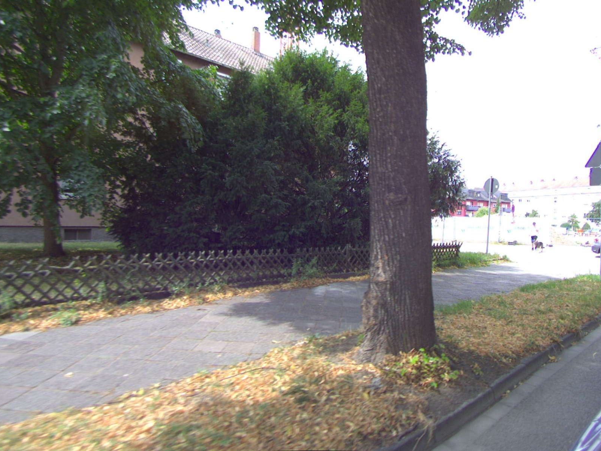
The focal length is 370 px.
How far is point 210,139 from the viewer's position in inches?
350

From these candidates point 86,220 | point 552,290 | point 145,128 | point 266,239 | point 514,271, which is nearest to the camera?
point 552,290

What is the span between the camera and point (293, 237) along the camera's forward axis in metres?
9.46

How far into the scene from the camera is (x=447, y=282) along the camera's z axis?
8125mm

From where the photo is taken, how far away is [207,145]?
8.93 m

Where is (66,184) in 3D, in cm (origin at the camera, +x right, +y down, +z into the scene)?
(-412, -70, 675)

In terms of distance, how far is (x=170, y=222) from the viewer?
28.1 ft

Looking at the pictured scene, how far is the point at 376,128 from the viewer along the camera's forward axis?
333 cm

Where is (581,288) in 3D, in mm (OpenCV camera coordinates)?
(5898, 1280, 7610)

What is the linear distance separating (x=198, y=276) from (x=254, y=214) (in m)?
1.94

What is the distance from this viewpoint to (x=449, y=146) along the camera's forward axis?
427 inches

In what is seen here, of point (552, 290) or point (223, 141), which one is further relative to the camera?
point (223, 141)

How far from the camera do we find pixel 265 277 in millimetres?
7106

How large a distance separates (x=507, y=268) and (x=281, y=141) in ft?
24.8

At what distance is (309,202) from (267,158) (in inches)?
56.3

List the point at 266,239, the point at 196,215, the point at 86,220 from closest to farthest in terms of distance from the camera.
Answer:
1. the point at 196,215
2. the point at 266,239
3. the point at 86,220

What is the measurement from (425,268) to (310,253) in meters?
3.73

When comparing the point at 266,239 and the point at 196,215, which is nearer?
the point at 196,215

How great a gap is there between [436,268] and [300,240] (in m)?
3.87

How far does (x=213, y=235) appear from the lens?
991 centimetres

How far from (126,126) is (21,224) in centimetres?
799

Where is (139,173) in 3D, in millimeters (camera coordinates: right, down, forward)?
(-3629, -1129, 8599)

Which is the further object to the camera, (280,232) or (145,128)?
(145,128)
